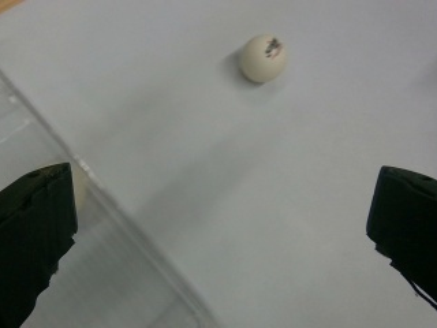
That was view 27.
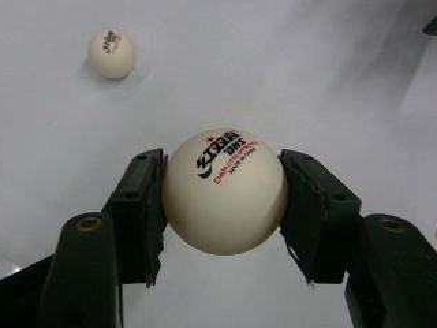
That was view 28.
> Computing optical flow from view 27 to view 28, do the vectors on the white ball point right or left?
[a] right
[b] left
b
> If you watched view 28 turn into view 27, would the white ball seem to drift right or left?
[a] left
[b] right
b
